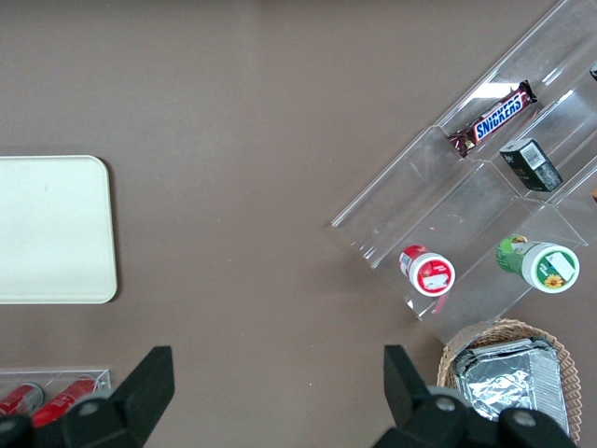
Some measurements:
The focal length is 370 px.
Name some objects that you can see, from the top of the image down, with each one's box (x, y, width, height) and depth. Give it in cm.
- chocolate bar: [450, 80, 86, 78]; 52.1 cm
- small black box: [500, 138, 62, 54]; 46.2 cm
- red white container: [399, 245, 56, 52]; 42.1 cm

